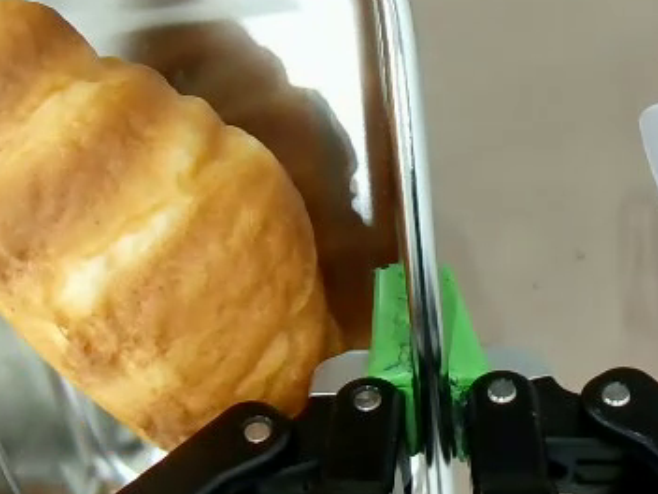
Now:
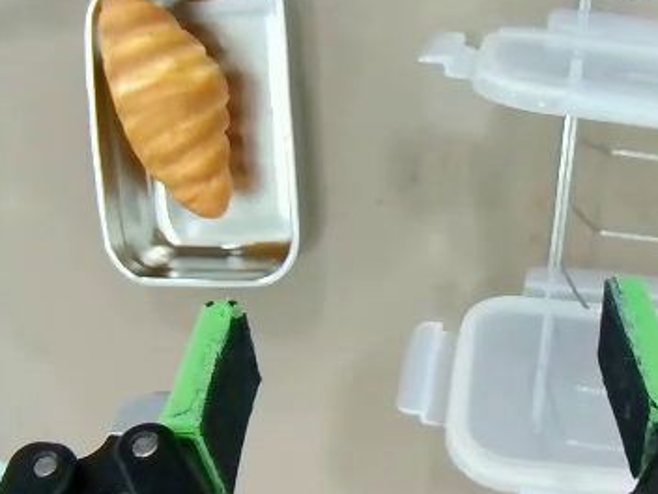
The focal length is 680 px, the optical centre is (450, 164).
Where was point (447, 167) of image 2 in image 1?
[623, 241]
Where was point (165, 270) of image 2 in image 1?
hidden
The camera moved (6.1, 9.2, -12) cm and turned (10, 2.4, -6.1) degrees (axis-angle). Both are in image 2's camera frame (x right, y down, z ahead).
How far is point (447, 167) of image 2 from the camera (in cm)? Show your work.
Same point in image 1: (623, 241)
Lens distortion: small
With the camera's turn undone = (623, 241) rotated by (-10, -2.4, 6.1) degrees = (583, 381)
Shift in y = 381 - 167 = 214 px
Pixels from centre = 381 - 164 = 217 px
Depth = (focal length * move down - pixels from centre * move ahead) / shift = (680 * 9.2 - 217 * (-12)) / 214 = (6256 - (-2604)) / 214 = 8860 / 214 = 41.4 cm
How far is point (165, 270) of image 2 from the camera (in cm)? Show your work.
Same point in image 1: hidden, so can't triangulate
Estimated depth: about 41.4 cm
